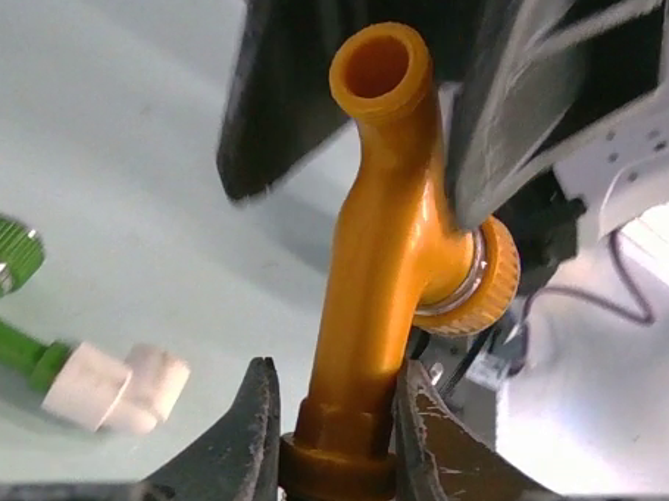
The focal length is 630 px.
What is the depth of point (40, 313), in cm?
34.3
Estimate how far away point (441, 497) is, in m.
0.07
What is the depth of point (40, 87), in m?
0.42
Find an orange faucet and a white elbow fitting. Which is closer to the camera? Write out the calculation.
Orange faucet: at (424, 275), depth ≈ 13.4 cm
White elbow fitting: at (108, 393), depth ≈ 30.6 cm
Compare the depths: 13.4 < 30.6
Answer: orange faucet
